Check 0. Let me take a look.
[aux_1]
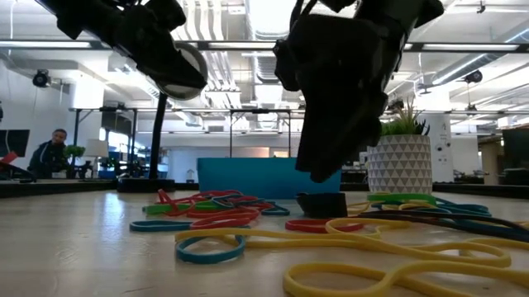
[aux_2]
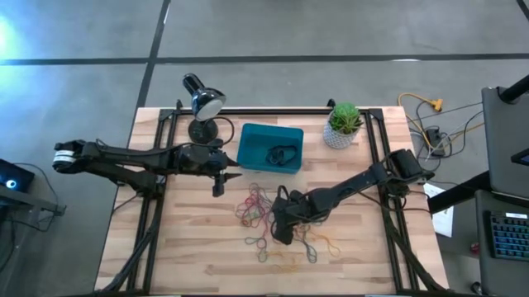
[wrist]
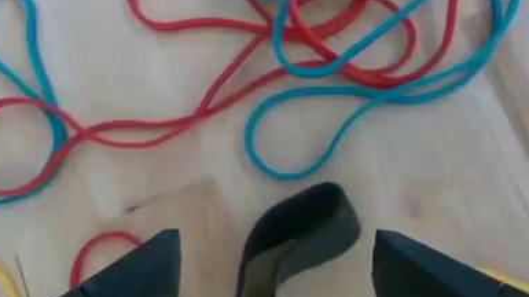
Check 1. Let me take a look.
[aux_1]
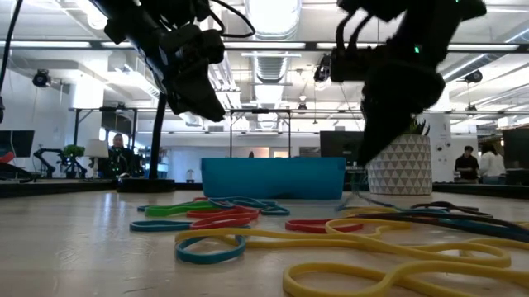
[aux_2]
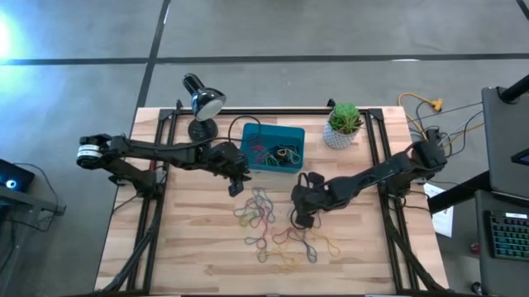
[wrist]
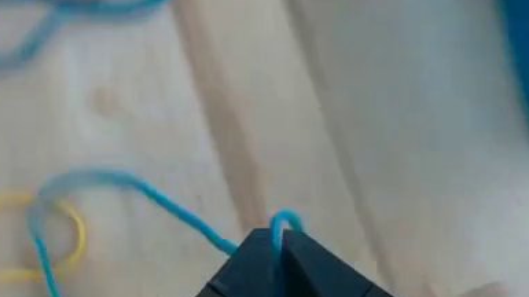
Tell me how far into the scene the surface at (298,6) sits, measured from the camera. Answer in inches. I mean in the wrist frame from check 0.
roughly 5.7 in

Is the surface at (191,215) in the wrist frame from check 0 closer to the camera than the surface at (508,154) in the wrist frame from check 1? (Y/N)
Y

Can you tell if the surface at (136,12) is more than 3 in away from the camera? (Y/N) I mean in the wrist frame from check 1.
Y

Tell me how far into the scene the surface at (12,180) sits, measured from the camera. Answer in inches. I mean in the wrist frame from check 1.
roughly 5.9 in

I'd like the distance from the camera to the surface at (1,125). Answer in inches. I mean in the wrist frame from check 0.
roughly 6.2 in

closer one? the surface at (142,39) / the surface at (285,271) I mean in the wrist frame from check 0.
the surface at (285,271)

